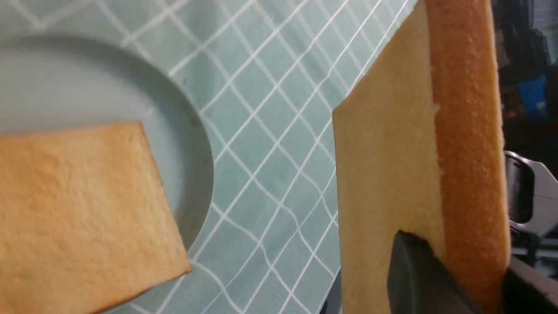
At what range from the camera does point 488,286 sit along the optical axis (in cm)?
9.3

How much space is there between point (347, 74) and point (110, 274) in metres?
0.38

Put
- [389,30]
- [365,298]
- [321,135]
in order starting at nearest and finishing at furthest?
[365,298] < [321,135] < [389,30]

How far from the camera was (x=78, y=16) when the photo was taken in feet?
0.87

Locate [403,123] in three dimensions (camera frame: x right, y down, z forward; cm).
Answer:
(3.6, -1.1, 11.7)

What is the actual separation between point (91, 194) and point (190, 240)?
0.326 feet

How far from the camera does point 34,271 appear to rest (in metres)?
0.19

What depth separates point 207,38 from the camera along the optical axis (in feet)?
1.14

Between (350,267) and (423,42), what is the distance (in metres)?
0.11

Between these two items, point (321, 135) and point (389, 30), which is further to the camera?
point (389, 30)

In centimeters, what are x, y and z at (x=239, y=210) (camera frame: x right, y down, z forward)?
(-3.7, 4.3, 34.5)

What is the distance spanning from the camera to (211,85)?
1.126 feet

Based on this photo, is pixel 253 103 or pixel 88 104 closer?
pixel 88 104

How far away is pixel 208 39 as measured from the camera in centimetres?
34.8

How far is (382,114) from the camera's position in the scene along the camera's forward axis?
0.13 meters

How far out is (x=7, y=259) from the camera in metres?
0.18

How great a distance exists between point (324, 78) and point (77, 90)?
279mm

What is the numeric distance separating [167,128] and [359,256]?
0.631 feet

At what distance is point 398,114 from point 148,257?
0.18m

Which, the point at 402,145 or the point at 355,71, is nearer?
the point at 402,145

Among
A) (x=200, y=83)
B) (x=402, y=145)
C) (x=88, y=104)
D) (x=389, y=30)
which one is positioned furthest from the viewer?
(x=389, y=30)

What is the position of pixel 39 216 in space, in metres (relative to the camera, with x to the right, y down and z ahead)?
(-0.117, 0.026, 0.191)

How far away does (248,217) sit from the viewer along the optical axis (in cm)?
34.8
